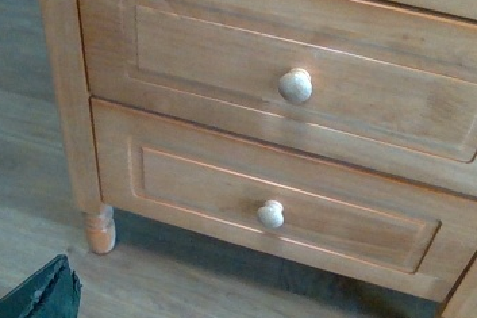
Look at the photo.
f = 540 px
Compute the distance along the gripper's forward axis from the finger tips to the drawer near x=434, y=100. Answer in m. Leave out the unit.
0.282
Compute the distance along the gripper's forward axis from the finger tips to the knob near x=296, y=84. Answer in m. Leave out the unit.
0.289
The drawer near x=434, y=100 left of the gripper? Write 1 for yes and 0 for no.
0
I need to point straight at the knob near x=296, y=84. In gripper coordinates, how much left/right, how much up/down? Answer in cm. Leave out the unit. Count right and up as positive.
[+3.2, -8.7]
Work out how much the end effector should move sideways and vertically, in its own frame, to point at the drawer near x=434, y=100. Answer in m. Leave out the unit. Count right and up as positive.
[+0.132, -0.097]
